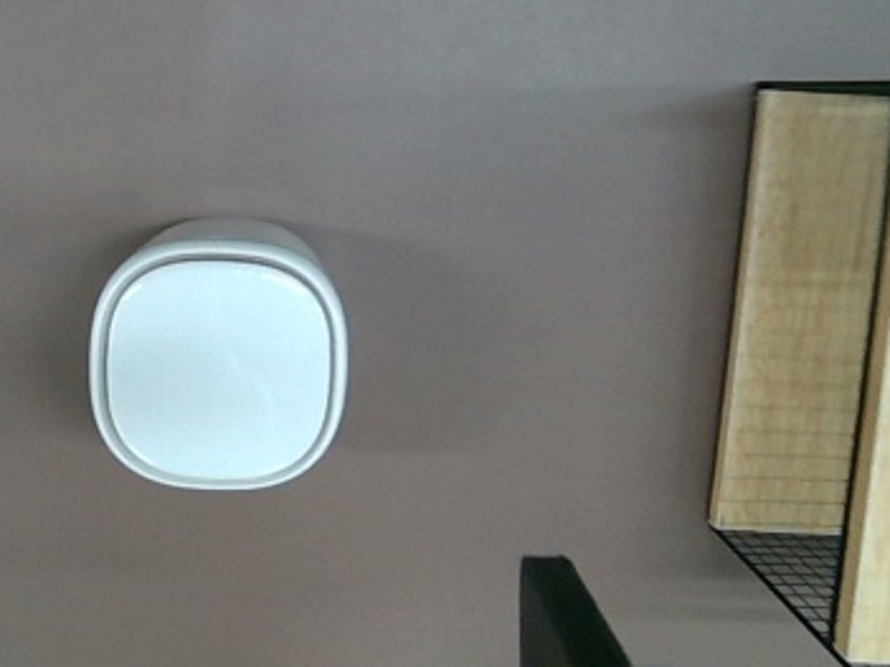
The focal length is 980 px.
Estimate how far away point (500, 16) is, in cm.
60.9
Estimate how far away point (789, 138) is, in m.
0.60
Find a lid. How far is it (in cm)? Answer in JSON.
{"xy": [221, 369], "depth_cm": 50.1}
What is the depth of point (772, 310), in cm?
61.4
